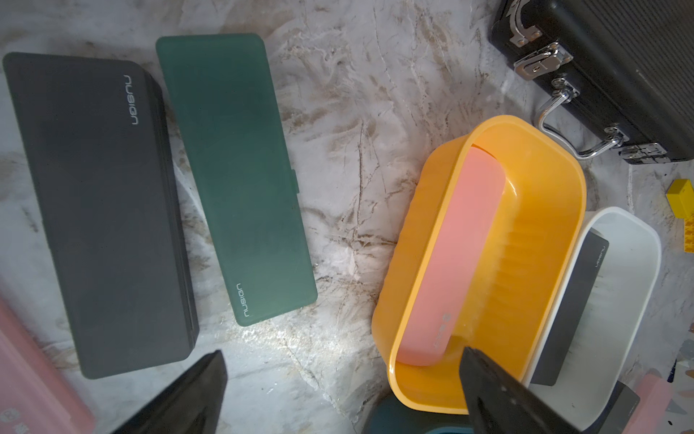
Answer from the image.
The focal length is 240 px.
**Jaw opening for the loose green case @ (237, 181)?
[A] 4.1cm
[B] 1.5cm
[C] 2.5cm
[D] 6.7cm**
D

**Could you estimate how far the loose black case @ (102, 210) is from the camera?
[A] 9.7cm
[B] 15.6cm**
B

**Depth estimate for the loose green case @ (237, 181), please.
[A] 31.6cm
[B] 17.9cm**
B

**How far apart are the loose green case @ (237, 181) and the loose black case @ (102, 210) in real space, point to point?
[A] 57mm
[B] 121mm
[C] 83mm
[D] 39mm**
C

